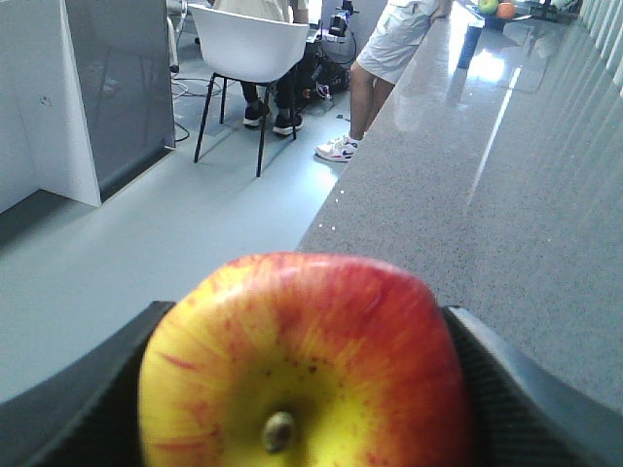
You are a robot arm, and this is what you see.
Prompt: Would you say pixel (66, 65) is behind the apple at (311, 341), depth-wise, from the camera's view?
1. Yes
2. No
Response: 1

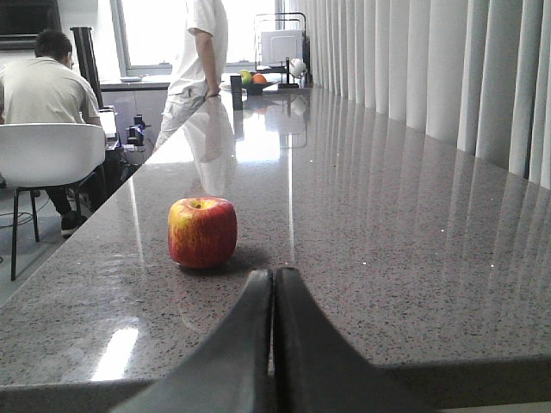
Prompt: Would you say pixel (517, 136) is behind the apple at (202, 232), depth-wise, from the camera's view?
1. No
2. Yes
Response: 2

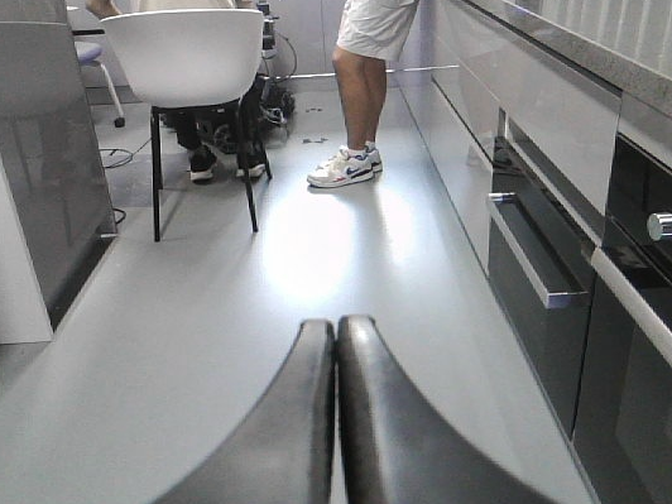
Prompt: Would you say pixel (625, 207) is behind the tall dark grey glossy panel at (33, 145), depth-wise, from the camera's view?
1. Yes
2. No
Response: 2

